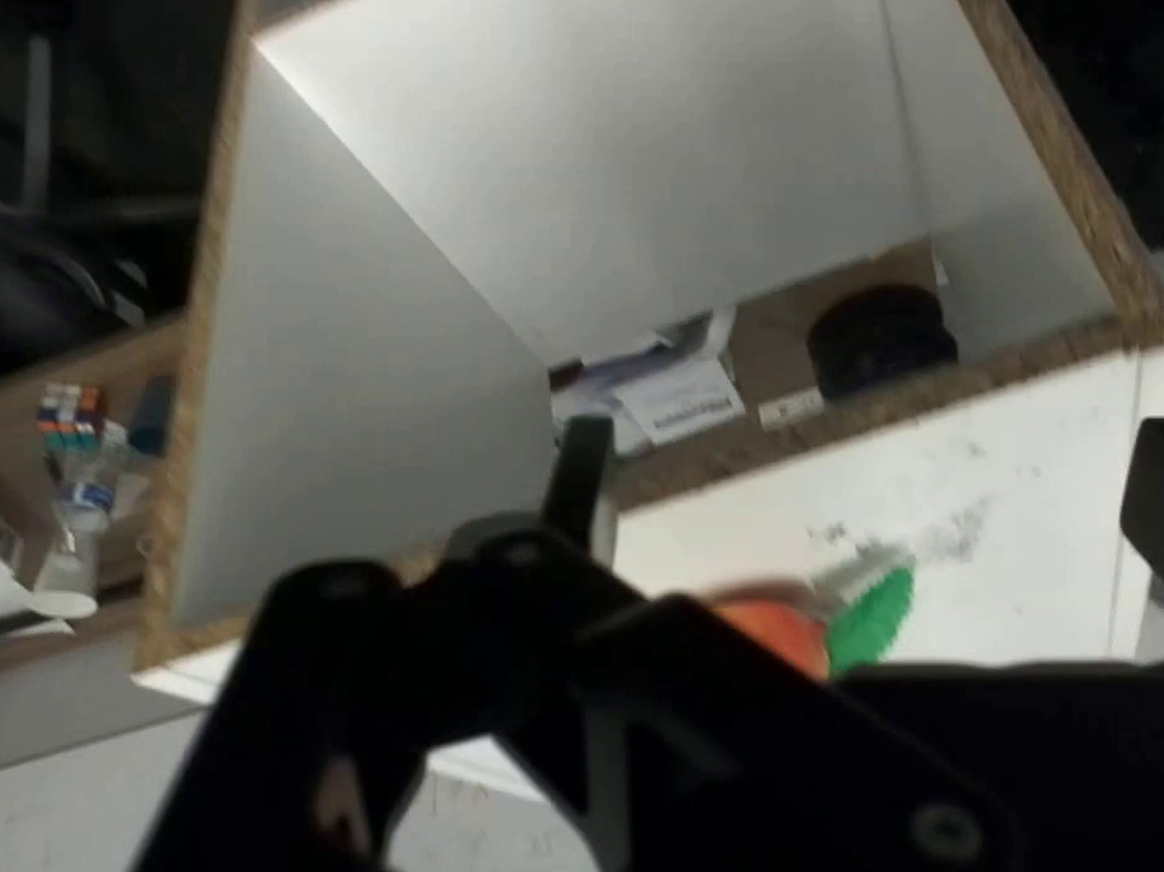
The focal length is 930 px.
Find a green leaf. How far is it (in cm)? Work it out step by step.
Pixel: (861, 633)
Edges: (829, 663), (912, 587)
Apparent size = √((912 − 829)² + (663 − 587)²) = 113 px
True size ≈ 3.9 cm
Distance from the camera = focal length × true size / apparent size = 930 × 3.9 / 113 = 32.1 cm
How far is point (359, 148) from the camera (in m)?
0.475
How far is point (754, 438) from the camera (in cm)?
24.2
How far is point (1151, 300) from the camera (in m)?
0.221
